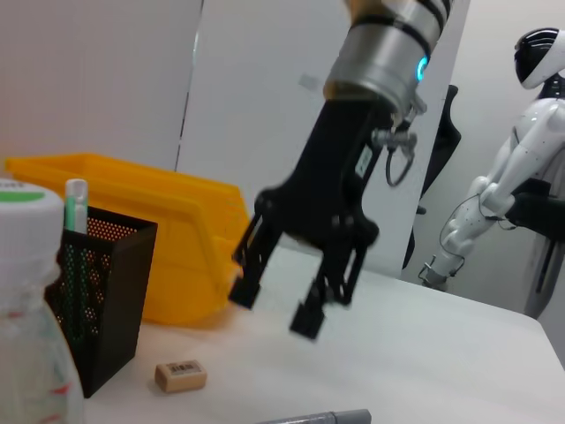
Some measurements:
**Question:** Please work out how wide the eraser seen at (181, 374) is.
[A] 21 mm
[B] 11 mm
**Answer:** [A]

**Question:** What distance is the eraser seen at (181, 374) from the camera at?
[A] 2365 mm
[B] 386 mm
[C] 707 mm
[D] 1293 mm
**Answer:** [B]

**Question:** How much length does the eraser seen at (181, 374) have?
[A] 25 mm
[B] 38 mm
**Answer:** [B]

